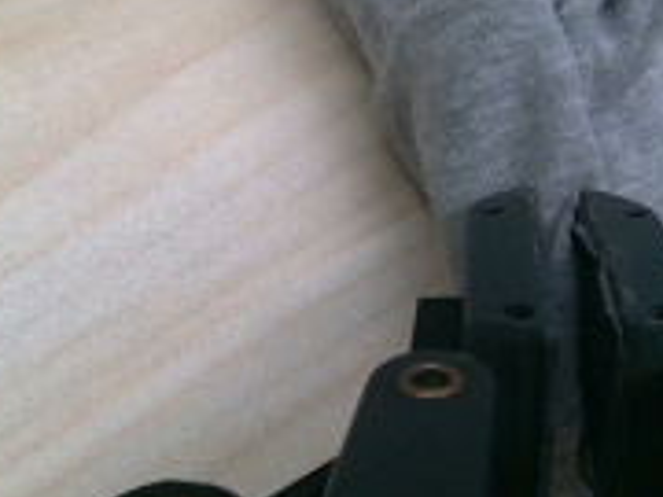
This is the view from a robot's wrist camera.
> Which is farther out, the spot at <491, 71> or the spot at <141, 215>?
My answer is the spot at <141, 215>.
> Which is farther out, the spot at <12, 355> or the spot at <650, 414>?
My answer is the spot at <12, 355>.
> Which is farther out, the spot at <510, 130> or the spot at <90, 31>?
My answer is the spot at <90, 31>.
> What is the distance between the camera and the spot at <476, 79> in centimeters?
Roughly 9.9 cm.
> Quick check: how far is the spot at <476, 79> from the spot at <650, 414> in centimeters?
4.7 cm or so.
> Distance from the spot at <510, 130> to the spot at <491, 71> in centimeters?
Best guess: 0.8 cm.
